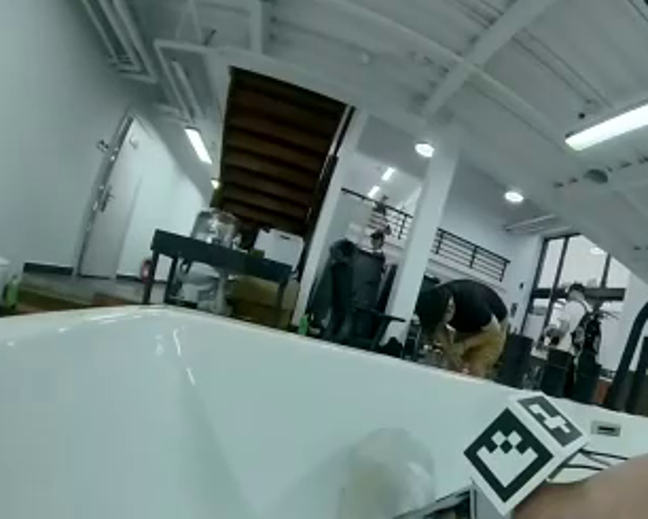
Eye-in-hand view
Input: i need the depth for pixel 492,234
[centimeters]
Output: 580.9 cm
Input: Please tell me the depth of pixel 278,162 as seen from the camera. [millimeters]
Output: 4171 mm
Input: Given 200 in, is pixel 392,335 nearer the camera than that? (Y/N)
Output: Y
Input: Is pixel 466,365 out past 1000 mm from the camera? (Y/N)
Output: Y
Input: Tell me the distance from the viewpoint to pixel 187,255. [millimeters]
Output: 2257 mm
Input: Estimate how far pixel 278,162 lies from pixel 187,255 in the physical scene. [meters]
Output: 2.246 m
